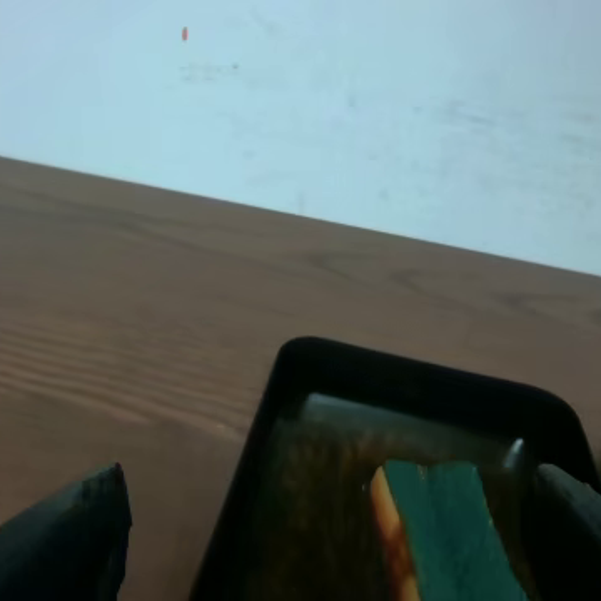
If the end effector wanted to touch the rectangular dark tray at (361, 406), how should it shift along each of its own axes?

right by 23 mm, down by 143 mm, forward by 214 mm

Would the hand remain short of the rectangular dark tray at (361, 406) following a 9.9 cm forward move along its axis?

yes

